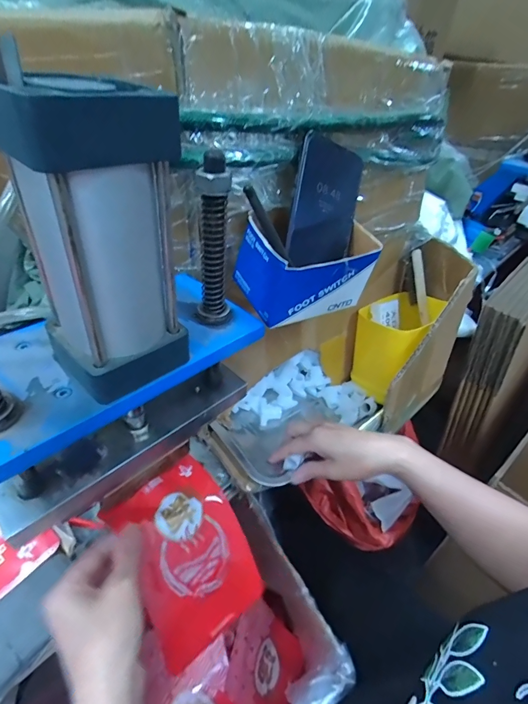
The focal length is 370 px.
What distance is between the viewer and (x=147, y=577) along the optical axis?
31.9 cm

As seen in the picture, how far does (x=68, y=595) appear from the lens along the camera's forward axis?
271 mm

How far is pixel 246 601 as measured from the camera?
0.378 m

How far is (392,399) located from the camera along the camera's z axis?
49.6 centimetres

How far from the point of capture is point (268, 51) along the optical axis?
12.52 inches

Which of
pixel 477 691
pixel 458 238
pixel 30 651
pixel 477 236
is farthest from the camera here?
pixel 477 236

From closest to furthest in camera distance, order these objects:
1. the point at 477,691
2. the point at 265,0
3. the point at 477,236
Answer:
the point at 477,691 → the point at 265,0 → the point at 477,236

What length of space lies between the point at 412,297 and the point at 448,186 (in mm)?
657

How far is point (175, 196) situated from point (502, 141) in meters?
1.326

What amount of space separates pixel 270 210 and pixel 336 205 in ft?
0.219

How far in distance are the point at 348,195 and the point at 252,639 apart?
0.559 meters

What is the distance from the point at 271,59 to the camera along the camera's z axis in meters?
0.321

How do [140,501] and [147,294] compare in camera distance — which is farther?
[140,501]

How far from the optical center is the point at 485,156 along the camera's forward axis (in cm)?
121.0

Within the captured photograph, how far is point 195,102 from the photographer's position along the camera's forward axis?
306 mm

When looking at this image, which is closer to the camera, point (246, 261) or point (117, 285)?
point (117, 285)

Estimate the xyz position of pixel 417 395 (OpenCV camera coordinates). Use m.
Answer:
(0.223, 0.063, 0.540)

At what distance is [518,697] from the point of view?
7.90 inches

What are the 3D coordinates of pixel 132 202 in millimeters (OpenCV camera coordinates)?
(-71, -81, 201)

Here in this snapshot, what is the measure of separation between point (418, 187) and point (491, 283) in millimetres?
669

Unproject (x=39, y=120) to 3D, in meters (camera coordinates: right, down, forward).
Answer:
(-0.088, -0.091, 0.145)

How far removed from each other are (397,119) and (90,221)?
1.297 ft

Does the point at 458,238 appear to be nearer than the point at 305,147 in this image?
No
